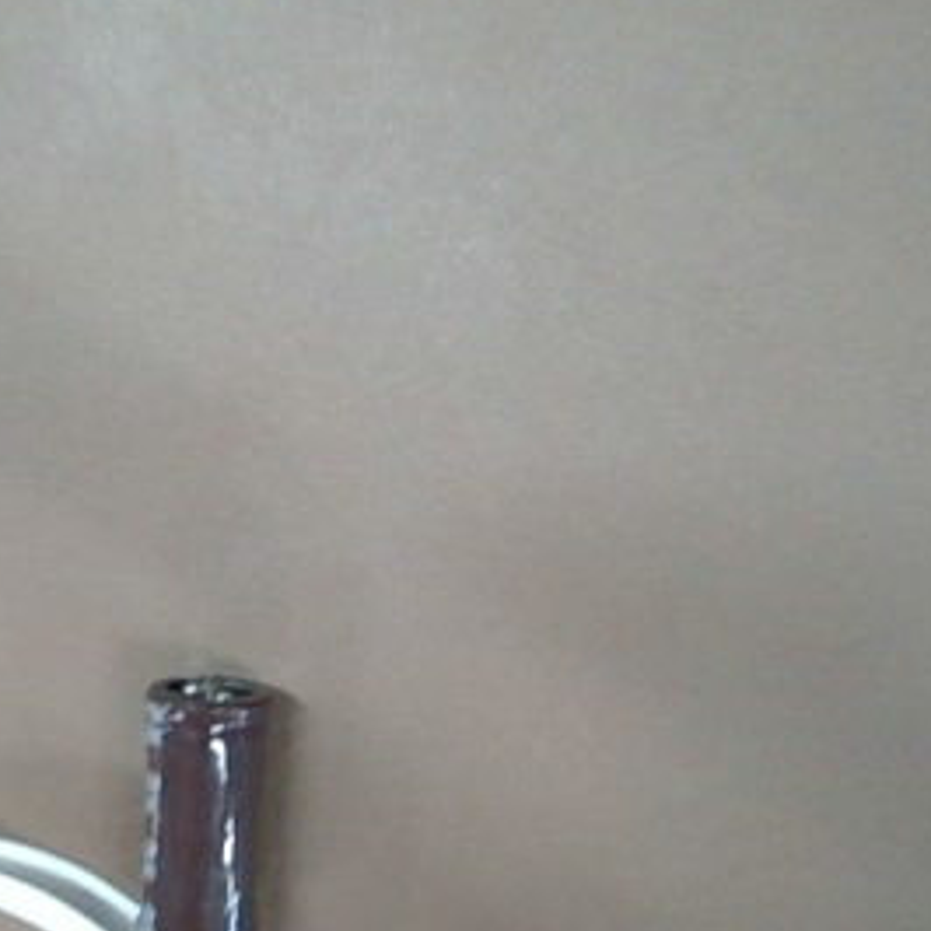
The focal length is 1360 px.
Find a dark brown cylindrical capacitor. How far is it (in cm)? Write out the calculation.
Location: (204, 719)
Edges: (149, 812), (257, 814)
Apparent size = sqrt((257 - 149)^2 + (814 - 812)^2) = 108 px
Real size ≈ 2.6 cm
Distance from the camera = focal length * real size / apparent size = 1360 * 2.6 / 108 = 32.7 cm
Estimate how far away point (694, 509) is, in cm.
29.9
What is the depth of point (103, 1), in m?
0.31
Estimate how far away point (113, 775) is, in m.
0.35
